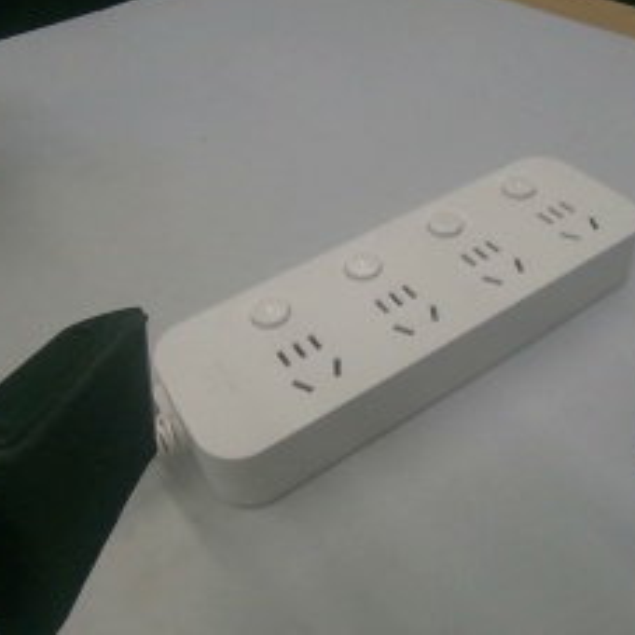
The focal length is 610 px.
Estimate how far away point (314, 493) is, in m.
0.210
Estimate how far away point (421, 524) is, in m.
0.200
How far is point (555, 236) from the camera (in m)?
0.247
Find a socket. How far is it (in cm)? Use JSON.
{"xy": [303, 365], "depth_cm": 20.9}
